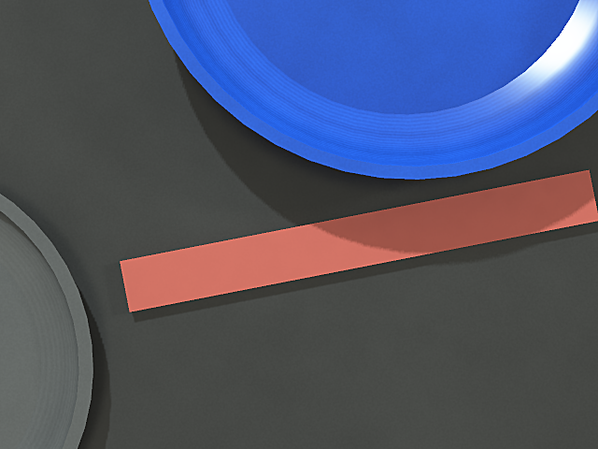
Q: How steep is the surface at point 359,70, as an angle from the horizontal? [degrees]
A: 0
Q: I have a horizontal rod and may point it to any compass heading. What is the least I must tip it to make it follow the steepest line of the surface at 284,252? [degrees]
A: 0
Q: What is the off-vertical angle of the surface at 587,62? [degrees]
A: 51
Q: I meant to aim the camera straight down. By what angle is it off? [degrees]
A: 1
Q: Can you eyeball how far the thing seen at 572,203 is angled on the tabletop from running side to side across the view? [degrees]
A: 11
